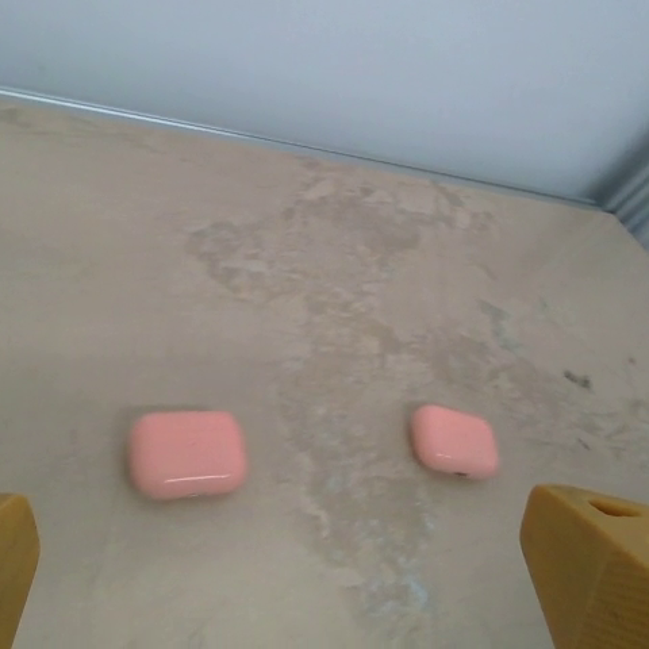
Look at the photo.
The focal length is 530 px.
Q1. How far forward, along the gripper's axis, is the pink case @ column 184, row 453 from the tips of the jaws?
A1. 13.9 centimeters ahead.

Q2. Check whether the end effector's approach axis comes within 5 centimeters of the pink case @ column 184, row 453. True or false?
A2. False.

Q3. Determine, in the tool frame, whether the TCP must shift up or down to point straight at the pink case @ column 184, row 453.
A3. It's down.

